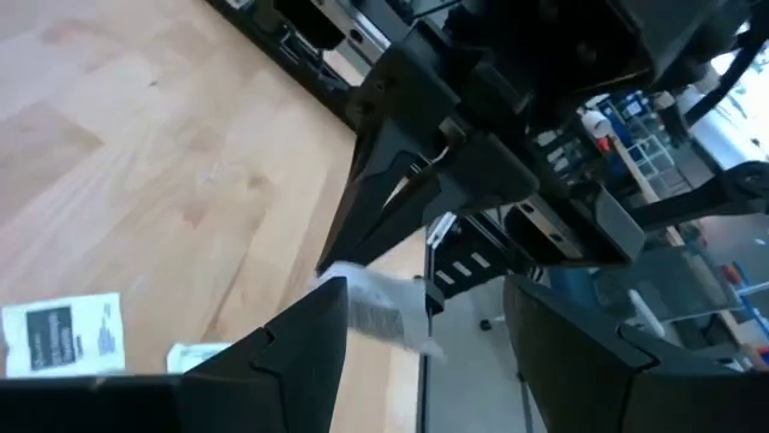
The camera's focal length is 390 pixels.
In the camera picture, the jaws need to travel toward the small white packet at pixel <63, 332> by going down.
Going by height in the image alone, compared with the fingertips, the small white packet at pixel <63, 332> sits lower.
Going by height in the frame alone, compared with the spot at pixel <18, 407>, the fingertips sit higher.
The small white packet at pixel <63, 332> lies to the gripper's left.
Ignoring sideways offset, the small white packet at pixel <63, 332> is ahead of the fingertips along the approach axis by 9.3 cm.
